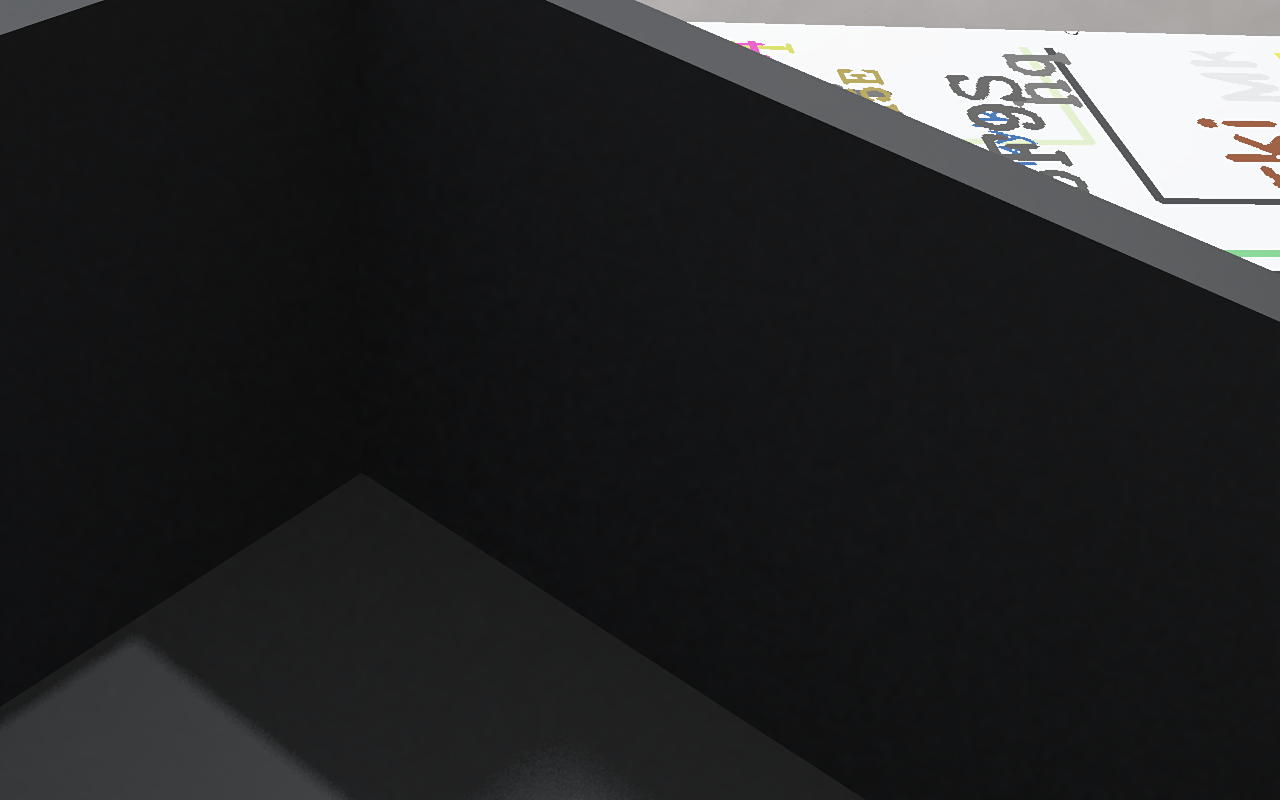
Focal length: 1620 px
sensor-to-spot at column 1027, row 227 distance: 20.5 centimeters
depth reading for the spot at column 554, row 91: 24.6 centimeters
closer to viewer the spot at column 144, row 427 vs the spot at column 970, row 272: the spot at column 970, row 272
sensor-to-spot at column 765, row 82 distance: 22.5 centimeters
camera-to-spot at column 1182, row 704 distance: 22.4 centimeters
